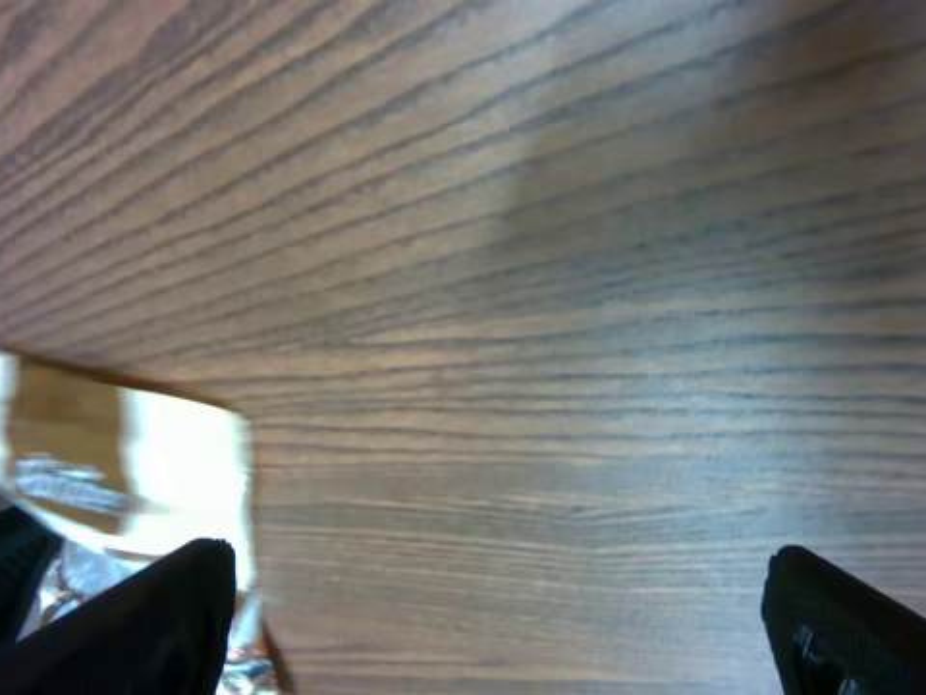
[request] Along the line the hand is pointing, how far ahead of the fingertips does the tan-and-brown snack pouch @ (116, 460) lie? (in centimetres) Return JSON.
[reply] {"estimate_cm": 16.9}
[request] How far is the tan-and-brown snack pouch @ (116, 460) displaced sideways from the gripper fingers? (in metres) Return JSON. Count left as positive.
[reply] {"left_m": 0.183}
